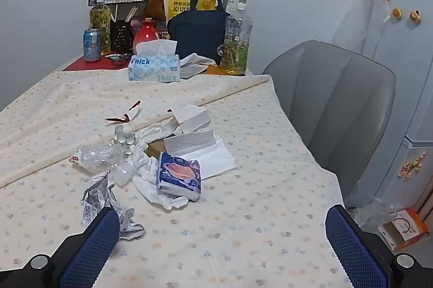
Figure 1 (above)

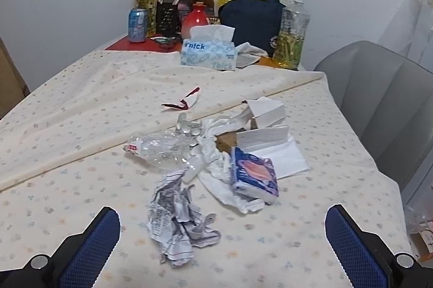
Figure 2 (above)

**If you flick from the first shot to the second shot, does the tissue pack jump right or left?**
right

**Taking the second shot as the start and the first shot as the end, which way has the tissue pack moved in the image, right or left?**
left

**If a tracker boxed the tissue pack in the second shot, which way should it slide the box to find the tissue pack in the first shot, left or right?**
left

